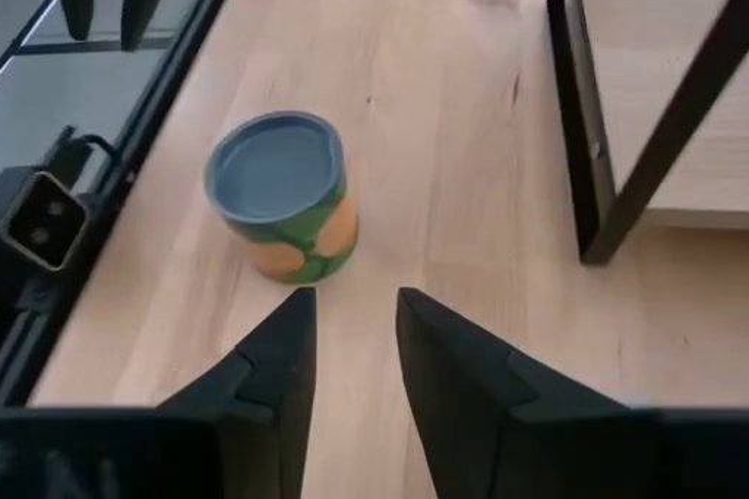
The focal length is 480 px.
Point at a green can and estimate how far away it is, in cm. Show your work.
Position in the image: (275, 170)
Opposite edges: (219, 213), (346, 185)
Span in pixels = sqrt((346 - 219)**2 + (213 - 185)**2) = 130 px
True span ~ 5.5 cm
Depth = focal length * true span / span in pixels = 480 * 5.5 / 130 = 20.3 cm
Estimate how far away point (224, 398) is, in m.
0.06
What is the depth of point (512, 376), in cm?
6.7
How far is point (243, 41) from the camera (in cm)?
37.1
